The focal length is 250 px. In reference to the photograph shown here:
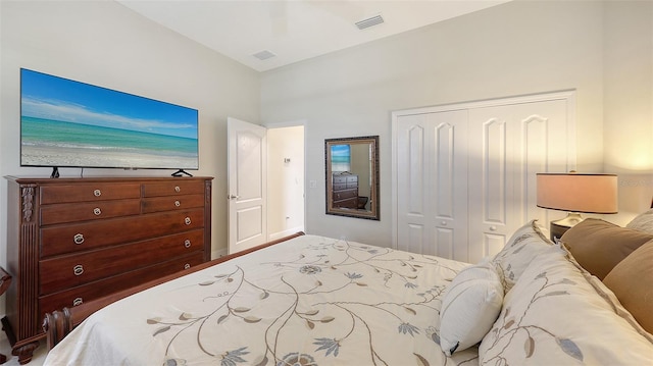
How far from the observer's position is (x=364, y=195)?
335 centimetres

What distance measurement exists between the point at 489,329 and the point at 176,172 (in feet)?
10.4

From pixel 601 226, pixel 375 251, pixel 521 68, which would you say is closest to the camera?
pixel 601 226

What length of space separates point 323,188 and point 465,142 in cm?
190

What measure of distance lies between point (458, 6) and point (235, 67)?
3.04 meters

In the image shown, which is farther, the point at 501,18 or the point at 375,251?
the point at 501,18

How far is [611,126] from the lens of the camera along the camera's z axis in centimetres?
207

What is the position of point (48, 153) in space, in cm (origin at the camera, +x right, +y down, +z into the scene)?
(-220, -23, 197)

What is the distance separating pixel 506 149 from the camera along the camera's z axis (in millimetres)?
2496

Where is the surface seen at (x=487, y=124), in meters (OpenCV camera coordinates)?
(1.67, -0.60, 2.58)

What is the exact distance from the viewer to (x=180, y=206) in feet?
8.35

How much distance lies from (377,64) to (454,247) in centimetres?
241

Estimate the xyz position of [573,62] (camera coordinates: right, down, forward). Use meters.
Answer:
(2.22, -1.08, 2.23)

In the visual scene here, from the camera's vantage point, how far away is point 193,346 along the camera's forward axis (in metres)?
0.87

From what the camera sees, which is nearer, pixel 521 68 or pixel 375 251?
pixel 375 251

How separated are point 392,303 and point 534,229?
2.82ft

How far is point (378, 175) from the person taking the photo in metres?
3.22

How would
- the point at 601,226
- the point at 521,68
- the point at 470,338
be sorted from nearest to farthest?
the point at 470,338, the point at 601,226, the point at 521,68

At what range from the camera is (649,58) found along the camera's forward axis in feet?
6.05

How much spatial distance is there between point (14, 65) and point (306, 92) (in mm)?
2849

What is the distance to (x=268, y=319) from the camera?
1.03 metres

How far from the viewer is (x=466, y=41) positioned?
267cm
